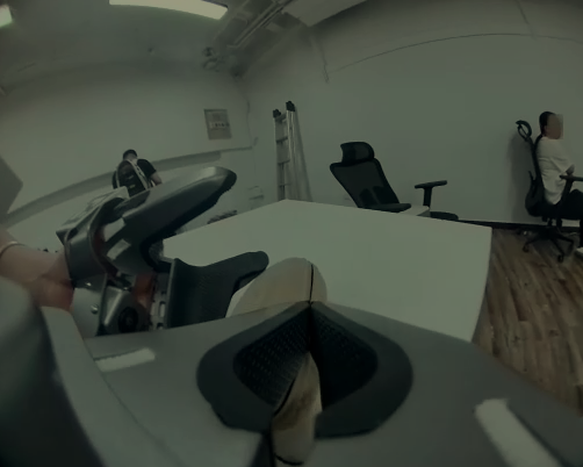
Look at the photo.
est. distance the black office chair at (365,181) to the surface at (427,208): 1.6 feet
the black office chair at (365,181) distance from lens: 3.9 feet
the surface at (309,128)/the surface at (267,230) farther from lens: The surface at (309,128)
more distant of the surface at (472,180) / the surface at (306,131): The surface at (306,131)
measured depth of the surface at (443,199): 4.8 feet
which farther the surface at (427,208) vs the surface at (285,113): The surface at (285,113)
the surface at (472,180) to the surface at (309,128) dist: 6.9 feet
